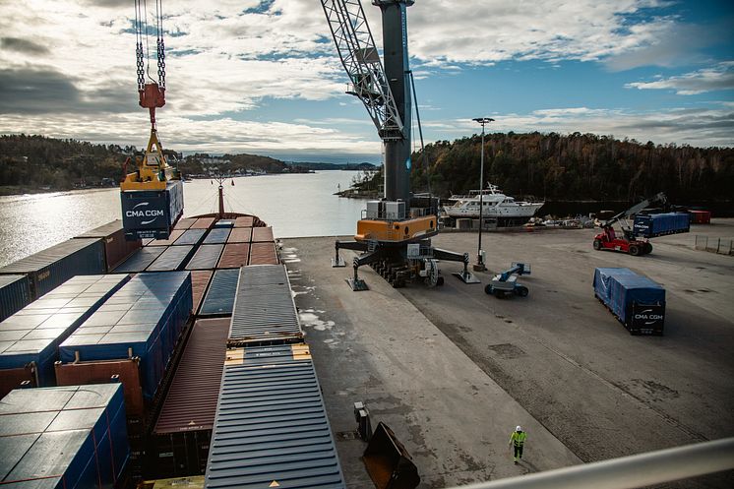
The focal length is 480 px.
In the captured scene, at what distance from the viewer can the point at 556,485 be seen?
5.08 feet

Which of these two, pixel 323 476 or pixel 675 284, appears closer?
pixel 323 476

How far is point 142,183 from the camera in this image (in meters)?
21.4

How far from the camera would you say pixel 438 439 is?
43.0 feet

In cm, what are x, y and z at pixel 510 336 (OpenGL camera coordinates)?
(629, -402, -2092)

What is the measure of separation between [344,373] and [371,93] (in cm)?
2026

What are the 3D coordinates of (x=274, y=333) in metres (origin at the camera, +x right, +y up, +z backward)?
(-2.73, -2.60, -13.97)

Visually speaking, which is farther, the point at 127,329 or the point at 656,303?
the point at 656,303

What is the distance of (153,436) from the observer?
33.8 feet

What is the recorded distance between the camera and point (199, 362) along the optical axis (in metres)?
13.9

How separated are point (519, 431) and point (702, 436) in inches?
220

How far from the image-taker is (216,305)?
18719 mm

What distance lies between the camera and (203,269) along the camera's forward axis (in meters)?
24.8

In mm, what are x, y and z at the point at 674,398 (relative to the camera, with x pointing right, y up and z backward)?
(9872, -4960, -15297)

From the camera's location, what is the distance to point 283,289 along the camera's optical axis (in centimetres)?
1861

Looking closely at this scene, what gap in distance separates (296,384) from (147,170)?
52.2 feet

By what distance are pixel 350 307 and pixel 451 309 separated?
17.3ft

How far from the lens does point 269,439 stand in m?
8.70

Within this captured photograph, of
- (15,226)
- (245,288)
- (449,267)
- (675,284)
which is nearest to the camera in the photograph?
(245,288)

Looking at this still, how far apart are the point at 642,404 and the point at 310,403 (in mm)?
11159

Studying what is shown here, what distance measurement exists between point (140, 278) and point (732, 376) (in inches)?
852

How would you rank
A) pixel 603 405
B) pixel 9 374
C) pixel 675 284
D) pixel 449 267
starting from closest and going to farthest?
pixel 9 374 < pixel 603 405 < pixel 675 284 < pixel 449 267

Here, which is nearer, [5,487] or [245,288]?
[5,487]
